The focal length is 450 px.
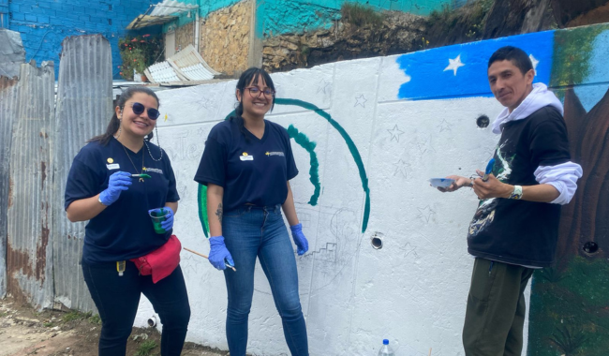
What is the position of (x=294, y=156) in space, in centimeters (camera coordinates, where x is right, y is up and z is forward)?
(-7, 15, 316)

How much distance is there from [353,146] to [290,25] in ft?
19.4

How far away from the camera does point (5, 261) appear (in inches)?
186

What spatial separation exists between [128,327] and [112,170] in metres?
0.88

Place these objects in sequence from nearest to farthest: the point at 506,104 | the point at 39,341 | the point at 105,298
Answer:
the point at 506,104, the point at 105,298, the point at 39,341

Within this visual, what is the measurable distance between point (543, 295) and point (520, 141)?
0.93 m

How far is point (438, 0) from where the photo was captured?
9.42 metres

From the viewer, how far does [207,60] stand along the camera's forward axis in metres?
9.16

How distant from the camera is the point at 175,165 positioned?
3.73m

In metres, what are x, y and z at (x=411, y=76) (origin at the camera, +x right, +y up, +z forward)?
(0.64, 0.61, 2.66)

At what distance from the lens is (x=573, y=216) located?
2164 mm

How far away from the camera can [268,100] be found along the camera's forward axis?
2.62m

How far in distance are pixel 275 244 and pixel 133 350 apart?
1762 millimetres

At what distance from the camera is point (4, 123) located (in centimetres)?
473

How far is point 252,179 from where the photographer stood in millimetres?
2516

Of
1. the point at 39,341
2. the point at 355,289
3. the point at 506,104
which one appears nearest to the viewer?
the point at 506,104

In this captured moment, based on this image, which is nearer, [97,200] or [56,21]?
[97,200]

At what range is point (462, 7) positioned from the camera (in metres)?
8.51

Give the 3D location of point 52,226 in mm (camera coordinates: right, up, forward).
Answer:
(-2416, -463, 4285)

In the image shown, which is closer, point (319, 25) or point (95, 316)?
point (95, 316)

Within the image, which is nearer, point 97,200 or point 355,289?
point 97,200

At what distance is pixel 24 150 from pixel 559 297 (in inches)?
188

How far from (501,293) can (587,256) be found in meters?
0.62
